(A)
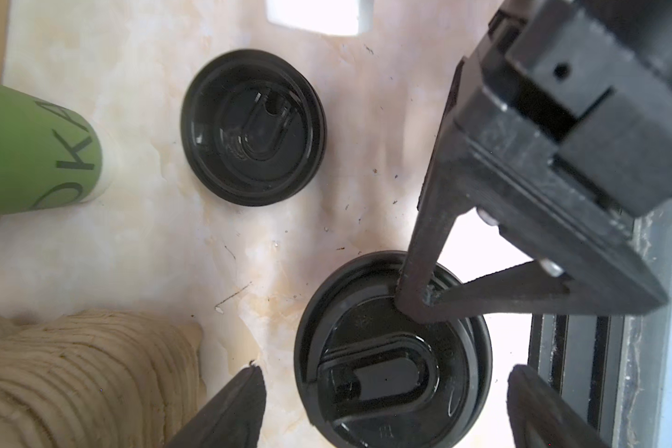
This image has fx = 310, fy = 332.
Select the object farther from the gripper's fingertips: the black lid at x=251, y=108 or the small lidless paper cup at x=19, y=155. The small lidless paper cup
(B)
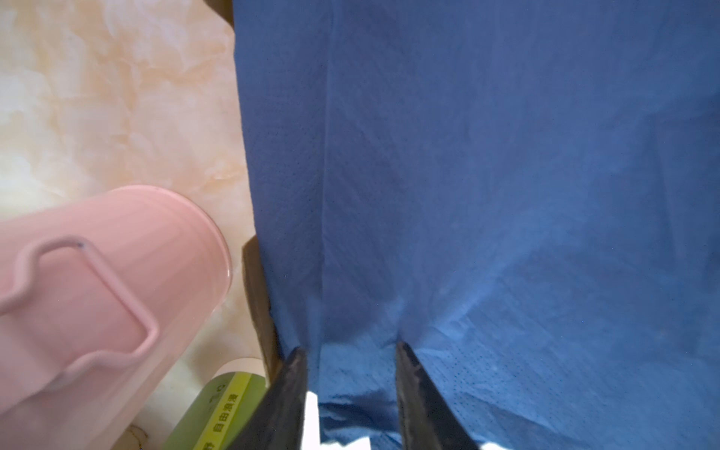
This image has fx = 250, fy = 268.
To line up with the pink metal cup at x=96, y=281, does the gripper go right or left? Left
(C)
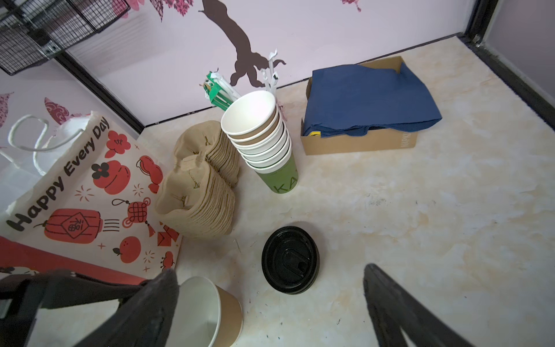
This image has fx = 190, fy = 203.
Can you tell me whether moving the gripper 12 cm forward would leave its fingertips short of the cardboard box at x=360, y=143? Yes
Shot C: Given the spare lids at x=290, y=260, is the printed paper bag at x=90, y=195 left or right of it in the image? Left
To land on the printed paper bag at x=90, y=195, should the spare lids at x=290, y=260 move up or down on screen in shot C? Up
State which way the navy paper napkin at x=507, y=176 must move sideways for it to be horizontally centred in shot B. Left
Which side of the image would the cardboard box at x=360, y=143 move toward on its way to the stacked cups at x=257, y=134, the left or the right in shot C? Left
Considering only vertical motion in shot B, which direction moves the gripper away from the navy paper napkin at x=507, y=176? Down
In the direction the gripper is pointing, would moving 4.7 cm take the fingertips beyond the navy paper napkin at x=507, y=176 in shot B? Yes
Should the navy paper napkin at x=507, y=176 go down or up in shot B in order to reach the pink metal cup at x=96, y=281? Down
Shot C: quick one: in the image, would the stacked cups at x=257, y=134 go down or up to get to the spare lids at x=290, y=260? Down
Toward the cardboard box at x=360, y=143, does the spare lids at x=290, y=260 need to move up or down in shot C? Up
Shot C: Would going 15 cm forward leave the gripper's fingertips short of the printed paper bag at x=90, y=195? Yes
